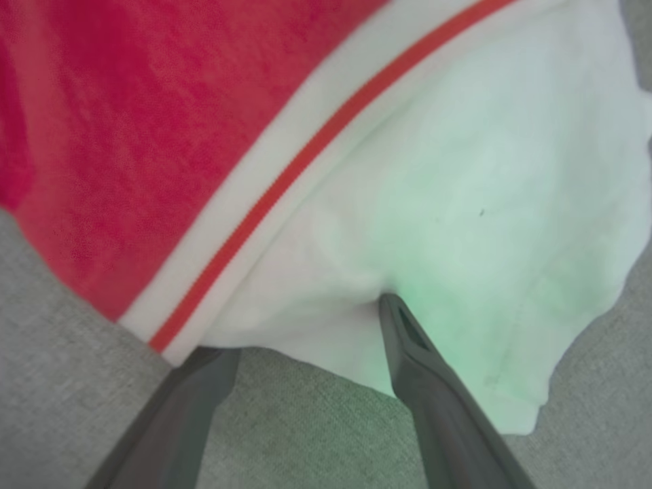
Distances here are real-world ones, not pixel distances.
Q: Give me the direct distance from point (625, 348) to point (333, 399). Reply in plain English.
A: The distance is about 13.3 centimetres.
Q: Which of these two is further from the camera: point (333, 399), point (64, 367)? Reply in plain English.
A: It would be point (333, 399).
Q: Which of these two is further from the camera: point (75, 467), point (625, 348)? Reply in plain English.
A: Point (625, 348) is the more distant one.
Q: What's the camera depth reading for point (343, 438)? Reply in plain English.
A: 11.3 centimetres or so.
Q: What's the depth of point (646, 372) in this frame? Reply in plain English.
A: Somewhere near 15.9 centimetres.
Q: Estimate depth: point (551, 436). Reply in plain English.
A: The camera is 14.5 centimetres from point (551, 436).
Q: How long would a straight line from point (64, 367) to point (551, 436) be? Reply in plain English.
A: It's about 18.3 centimetres.
